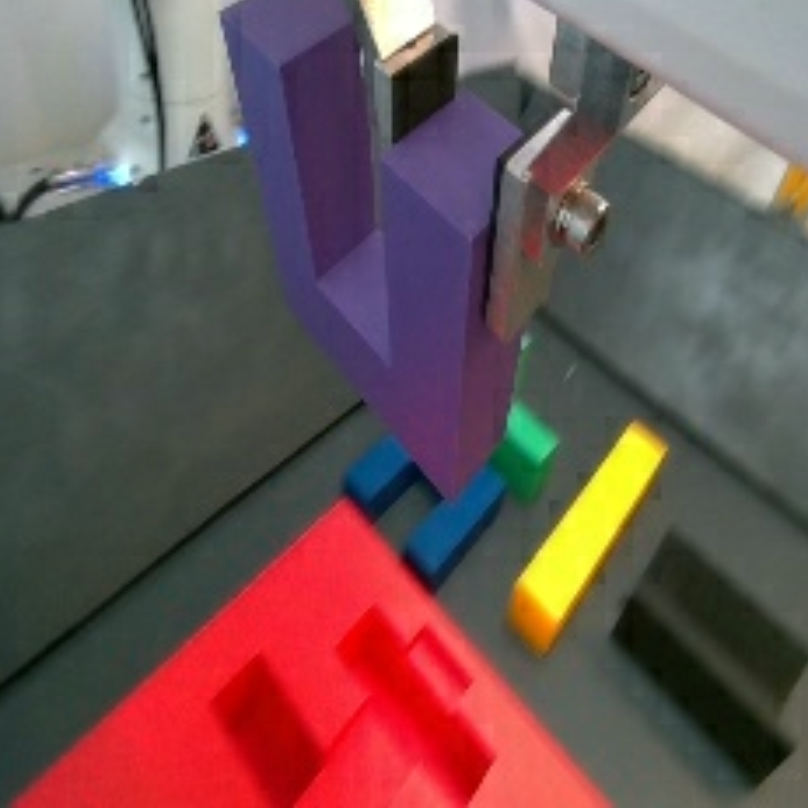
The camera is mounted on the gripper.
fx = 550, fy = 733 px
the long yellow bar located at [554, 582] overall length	21 cm.
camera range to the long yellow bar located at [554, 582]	42 cm.
